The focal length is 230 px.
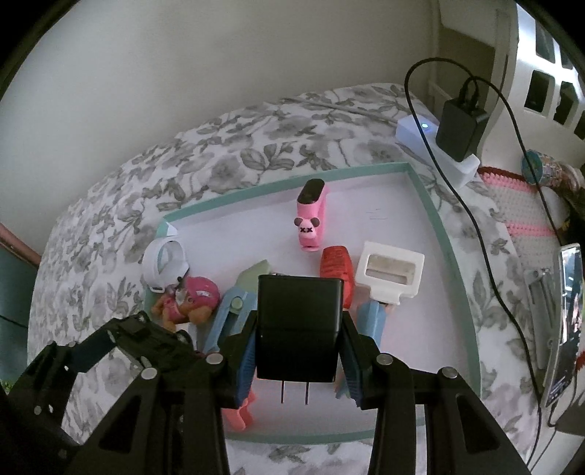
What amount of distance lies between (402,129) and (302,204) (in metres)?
0.192

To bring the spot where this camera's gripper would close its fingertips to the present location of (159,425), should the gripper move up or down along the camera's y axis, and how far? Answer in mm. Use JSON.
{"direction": "down", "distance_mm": 17}

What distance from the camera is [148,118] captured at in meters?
0.368

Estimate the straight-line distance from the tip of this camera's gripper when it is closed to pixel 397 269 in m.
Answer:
0.085

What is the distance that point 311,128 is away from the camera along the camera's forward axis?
29.3cm

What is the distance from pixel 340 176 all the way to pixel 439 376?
0.199 metres

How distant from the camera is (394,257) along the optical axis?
0.158 meters

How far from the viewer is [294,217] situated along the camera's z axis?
228 mm

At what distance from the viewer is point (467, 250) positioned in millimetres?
176

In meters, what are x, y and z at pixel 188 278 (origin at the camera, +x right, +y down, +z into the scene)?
(-0.093, 0.019, 0.177)

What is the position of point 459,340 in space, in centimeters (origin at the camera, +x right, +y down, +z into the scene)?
(13.4, 6.8, 14.0)

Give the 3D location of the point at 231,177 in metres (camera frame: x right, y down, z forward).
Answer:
(-0.086, -0.106, 0.277)

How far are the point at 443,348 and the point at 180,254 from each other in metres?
0.281

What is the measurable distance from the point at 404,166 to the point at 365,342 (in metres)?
0.190

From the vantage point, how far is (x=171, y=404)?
0.201 ft

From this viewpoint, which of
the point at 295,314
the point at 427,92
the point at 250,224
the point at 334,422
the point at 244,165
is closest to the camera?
the point at 295,314

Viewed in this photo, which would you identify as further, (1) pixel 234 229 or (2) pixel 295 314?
(1) pixel 234 229

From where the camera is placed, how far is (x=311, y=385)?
0.160m

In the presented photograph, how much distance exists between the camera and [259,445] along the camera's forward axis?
0.143 metres

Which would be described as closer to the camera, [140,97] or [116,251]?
[116,251]

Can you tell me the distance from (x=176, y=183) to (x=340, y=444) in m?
0.379

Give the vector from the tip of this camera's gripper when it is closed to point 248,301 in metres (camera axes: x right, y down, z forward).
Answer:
(-0.041, 0.000, 0.052)

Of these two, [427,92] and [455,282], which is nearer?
[455,282]

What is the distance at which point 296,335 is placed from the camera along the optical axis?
98 mm

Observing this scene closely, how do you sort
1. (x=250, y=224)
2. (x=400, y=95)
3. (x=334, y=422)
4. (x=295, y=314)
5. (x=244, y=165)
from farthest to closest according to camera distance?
1. (x=400, y=95)
2. (x=244, y=165)
3. (x=250, y=224)
4. (x=334, y=422)
5. (x=295, y=314)

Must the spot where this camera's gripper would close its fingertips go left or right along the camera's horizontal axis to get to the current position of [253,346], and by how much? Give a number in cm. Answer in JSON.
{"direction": "left", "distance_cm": 2.1}

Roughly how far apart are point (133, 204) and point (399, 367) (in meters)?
0.431
